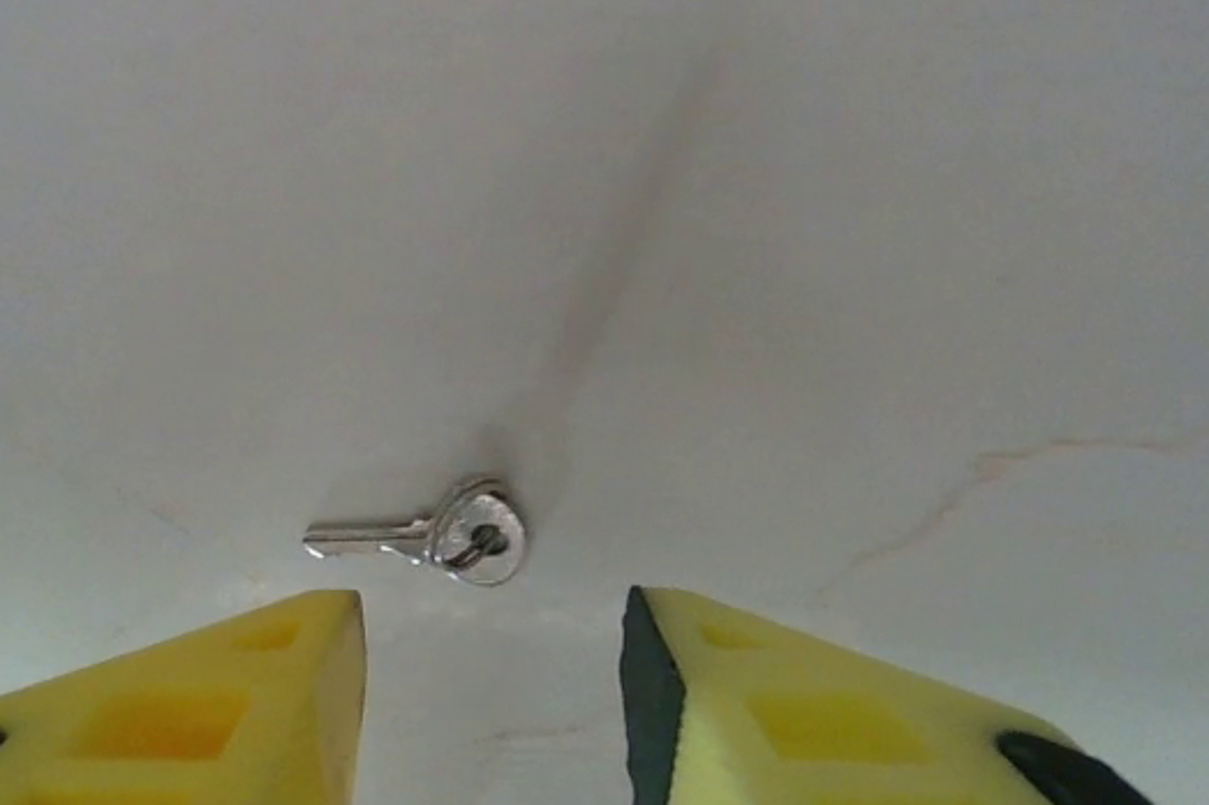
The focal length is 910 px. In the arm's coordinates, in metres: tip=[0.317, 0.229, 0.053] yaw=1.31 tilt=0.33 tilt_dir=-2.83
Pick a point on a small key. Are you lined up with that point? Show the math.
Small key: pixel (472, 537)
Where the gripper would land: (544, 496)
Offset right in the image ≈ -0.011 m
Offset up in the image ≈ -0.007 m
Image right, in the arm's axes = (cos(yaw), sin(yaw)) = (cos(1.31), sin(1.31)) = (0.258, 0.966)
Image up, in the arm's axes = (-sin(yaw), cos(yaw)) = (-0.966, 0.258)
Move = offset right × image right + offset up × image up = -0.011 × (0.258, 0.966) + (-0.007) × (-0.966, 0.258) = (0.004, -0.012) m
New position = tip + move = (0.317, 0.229) + (0.004, -0.012) = (0.321, 0.217) m
Length of the move = √(0.004² + (-0.012)²) = 0.013 m
Lined up (within 0.02 m)? 0.013 < 0.02, so yes
